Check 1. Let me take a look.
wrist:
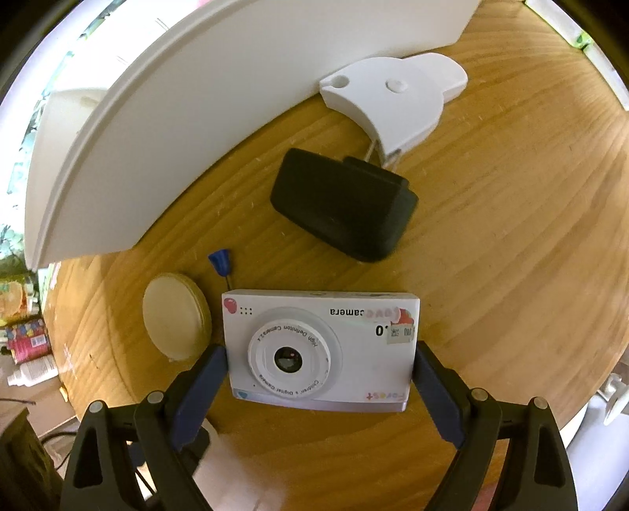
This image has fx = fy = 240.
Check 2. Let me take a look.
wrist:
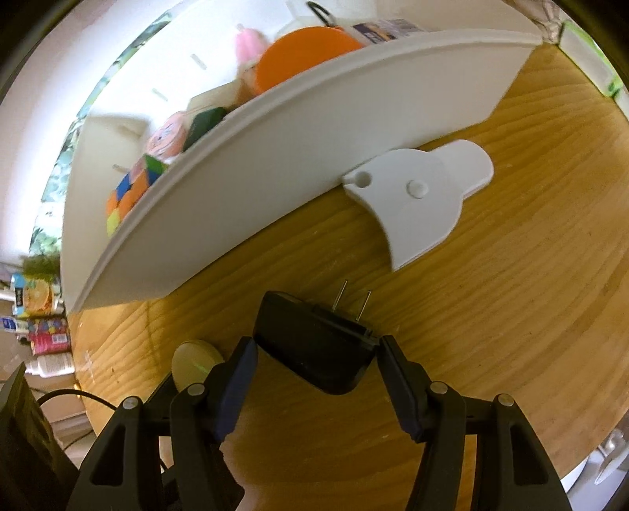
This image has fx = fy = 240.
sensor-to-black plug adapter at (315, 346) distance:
10.4 cm
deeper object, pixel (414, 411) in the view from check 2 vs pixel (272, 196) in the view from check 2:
pixel (272, 196) in the view from check 2
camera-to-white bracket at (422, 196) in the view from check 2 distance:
10.5 cm
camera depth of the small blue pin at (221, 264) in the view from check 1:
12.3 cm
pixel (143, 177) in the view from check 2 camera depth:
11.0 cm
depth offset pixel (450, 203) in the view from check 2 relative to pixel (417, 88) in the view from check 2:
3.6 cm
